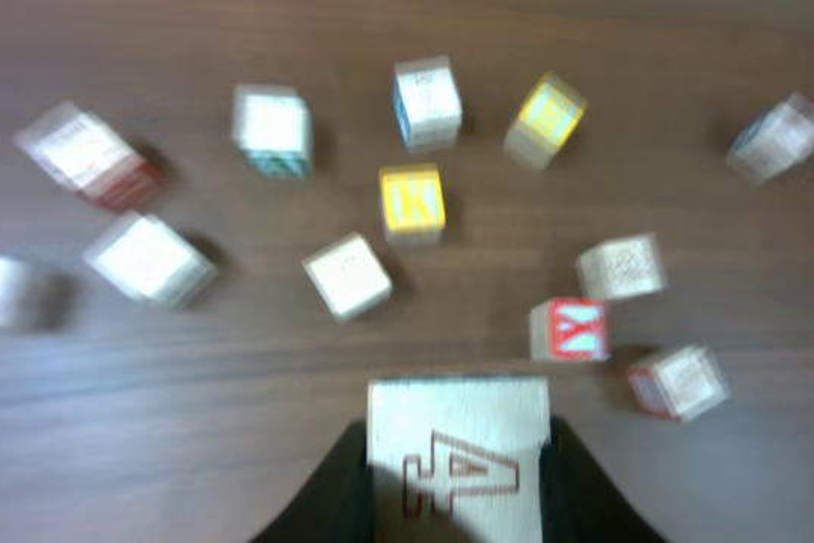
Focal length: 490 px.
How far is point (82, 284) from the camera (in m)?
0.25
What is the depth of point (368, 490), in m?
0.08
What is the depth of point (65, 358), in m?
0.24
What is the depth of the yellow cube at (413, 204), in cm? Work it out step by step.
Actual span ≈ 3.2 cm
Endpoints: (382, 208), (443, 202)
Span in the image = √((443 − 382)² + (208 − 202)²) = 61 px
Distance from the camera = focal length × actual span / span in the image = 490 × 3.2 / 61 = 25.7 cm
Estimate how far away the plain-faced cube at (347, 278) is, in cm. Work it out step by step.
Actual span ≈ 3.3 cm
Endpoints: (320, 294), (379, 260)
Span in the image = √((379 − 320)² + (294 − 260)²) = 68 px
Distance from the camera = focal length × actual span / span in the image = 490 × 3.3 / 68 = 23.8 cm
